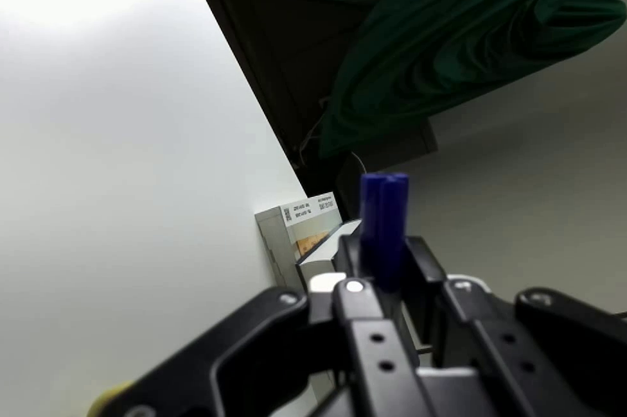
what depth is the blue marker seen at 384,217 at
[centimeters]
15.0
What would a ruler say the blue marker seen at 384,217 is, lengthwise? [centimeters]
3.8
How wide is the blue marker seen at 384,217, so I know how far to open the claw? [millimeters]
14
